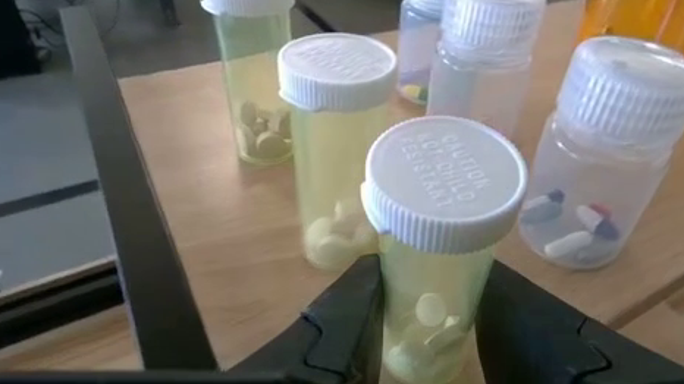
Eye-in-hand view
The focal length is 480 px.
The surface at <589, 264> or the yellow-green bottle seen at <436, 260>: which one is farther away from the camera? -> The surface at <589, 264>
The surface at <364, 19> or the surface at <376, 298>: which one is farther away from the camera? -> The surface at <364, 19>
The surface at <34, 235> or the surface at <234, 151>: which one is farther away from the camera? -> The surface at <34, 235>
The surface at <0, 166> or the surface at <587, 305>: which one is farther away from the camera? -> The surface at <0, 166>
